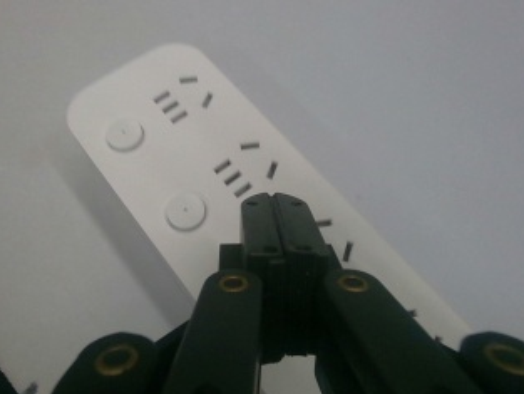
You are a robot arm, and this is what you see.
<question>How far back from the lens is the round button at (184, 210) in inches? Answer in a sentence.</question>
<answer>I'd estimate 5 inches.</answer>
